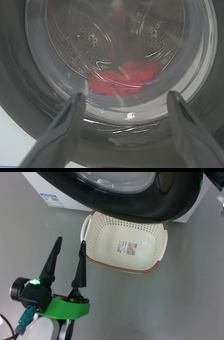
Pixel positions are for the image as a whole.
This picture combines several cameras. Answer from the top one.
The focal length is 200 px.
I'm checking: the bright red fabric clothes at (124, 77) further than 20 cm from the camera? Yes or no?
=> yes
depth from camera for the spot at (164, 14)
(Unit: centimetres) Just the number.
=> 36.9
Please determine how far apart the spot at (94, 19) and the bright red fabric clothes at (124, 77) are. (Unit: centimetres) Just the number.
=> 13.9
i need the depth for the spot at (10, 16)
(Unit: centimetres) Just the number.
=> 34.7
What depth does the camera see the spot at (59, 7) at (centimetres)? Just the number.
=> 37.5
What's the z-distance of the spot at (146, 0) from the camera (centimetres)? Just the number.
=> 36.4
